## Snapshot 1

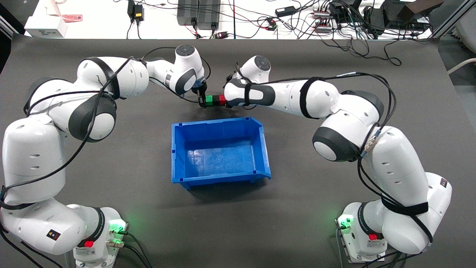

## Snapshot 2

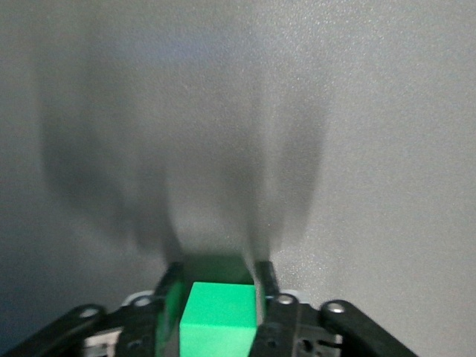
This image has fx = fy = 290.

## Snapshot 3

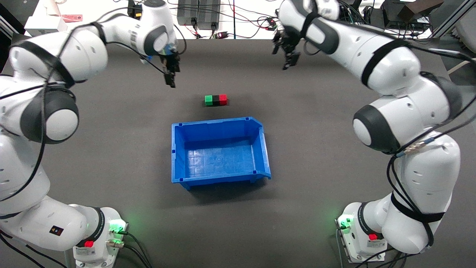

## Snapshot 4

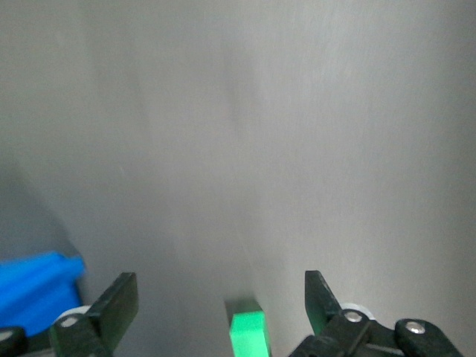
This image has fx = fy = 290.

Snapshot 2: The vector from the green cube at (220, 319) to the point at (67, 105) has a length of 12.4 cm.
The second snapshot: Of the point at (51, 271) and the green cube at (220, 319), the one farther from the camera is the point at (51, 271).
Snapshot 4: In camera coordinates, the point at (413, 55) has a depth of 27.5 cm.
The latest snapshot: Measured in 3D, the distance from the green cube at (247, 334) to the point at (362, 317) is 21.7 cm.
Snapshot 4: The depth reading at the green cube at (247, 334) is 28.9 cm.
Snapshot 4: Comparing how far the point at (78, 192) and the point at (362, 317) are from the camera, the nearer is the point at (362, 317).
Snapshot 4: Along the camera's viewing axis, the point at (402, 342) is 9.2 cm out.
